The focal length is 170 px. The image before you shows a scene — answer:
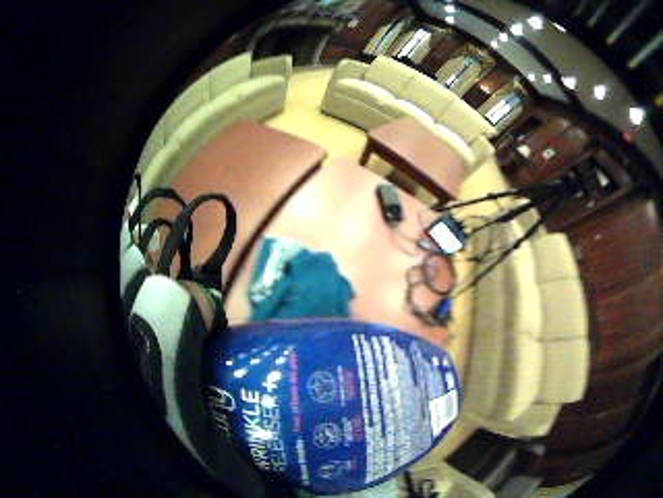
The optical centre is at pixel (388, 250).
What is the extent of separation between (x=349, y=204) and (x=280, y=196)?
21.6cm

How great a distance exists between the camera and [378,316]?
41.9 centimetres

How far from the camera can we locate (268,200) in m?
0.38

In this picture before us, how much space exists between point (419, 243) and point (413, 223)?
0.07 m

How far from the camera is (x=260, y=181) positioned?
1.272 ft

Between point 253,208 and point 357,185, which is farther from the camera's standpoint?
point 357,185

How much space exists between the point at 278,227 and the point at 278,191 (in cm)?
10.4

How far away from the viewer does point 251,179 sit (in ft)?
1.24

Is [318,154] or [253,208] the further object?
[318,154]

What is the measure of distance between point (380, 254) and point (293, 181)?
1.147ft

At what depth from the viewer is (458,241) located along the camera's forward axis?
1.812 ft

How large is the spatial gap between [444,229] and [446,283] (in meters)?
0.18

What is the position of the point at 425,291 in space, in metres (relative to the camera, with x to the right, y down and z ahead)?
(0.108, 0.119, 0.483)

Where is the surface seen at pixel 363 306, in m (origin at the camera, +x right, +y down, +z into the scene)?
(-0.065, 0.141, 0.421)

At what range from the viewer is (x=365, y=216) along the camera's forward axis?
518mm

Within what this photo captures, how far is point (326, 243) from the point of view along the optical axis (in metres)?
0.45

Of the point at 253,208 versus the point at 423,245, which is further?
the point at 423,245

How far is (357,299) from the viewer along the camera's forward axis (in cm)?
42.2

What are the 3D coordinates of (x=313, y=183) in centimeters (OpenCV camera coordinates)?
(-25.6, -23.1, 51.7)

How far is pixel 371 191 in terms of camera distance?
1.836ft

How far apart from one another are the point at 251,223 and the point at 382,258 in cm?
37.8
